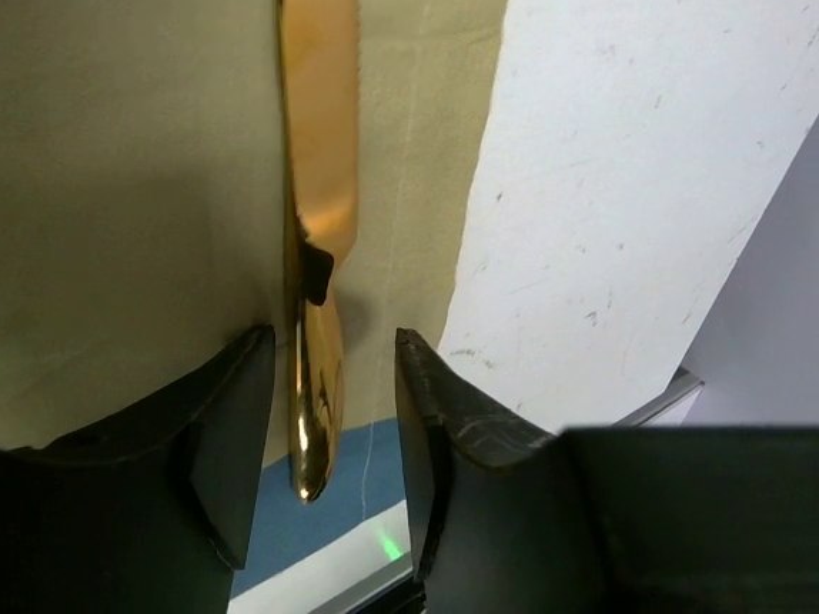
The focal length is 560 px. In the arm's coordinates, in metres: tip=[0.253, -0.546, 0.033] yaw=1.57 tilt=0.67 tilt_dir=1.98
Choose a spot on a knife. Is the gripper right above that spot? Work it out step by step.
Knife: at (321, 143)
Spot straight below the gripper: (323, 332)
Error right in the picture: about 0.003 m
Error up in the picture: about 0.053 m
Picture right, in the arm's axes = (cos(yaw), sin(yaw)) = (cos(1.57), sin(1.57)) = (0.001, 1.000)
Picture up, in the arm's axes = (-sin(yaw), cos(yaw)) = (-1.000, 0.001)
Move = error right * picture right + error up * picture up = 0.003 * (0.001, 1.000) + 0.053 * (-1.000, 0.001) = (-0.053, 0.003) m
New position = tip + move = (0.253, -0.546) + (-0.053, 0.003) = (0.200, -0.543) m
Length of the move = sqrt((-0.053)^2 + 0.003^2) = 0.053 m
Lined up (within 0.02 m)? 0.053 >= 0.02, so no
